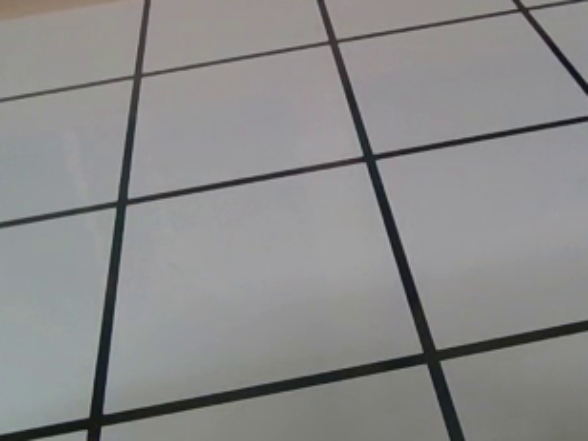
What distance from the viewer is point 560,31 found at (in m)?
0.354

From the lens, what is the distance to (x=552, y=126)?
30.0cm

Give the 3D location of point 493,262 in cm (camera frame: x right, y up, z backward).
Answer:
(6.6, -1.4, -25.0)

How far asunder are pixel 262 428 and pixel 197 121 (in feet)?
0.534

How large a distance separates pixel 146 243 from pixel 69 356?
52 millimetres

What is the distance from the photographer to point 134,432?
223 mm

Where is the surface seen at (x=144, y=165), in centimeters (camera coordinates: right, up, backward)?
(-6.2, 2.4, -32.0)

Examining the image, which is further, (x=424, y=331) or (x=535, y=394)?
(x=424, y=331)

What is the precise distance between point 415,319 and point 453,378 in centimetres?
2.5

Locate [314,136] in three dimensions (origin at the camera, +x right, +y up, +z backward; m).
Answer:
(0.009, 0.036, -0.318)

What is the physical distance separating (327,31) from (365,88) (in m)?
0.062

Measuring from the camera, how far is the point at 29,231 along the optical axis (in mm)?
298

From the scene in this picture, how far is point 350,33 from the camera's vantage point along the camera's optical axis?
1.252ft

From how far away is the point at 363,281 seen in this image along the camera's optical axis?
253 mm

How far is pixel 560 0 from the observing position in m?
0.378

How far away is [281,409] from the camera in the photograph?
0.724 feet

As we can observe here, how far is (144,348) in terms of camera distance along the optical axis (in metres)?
0.246

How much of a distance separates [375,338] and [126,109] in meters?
0.182

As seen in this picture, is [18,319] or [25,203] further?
[25,203]

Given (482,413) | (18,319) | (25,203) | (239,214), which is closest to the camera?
(482,413)

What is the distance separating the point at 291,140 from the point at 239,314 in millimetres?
95

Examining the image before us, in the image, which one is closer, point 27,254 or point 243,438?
point 243,438

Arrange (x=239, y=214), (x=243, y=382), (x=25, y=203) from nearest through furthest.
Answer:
(x=243, y=382) → (x=239, y=214) → (x=25, y=203)
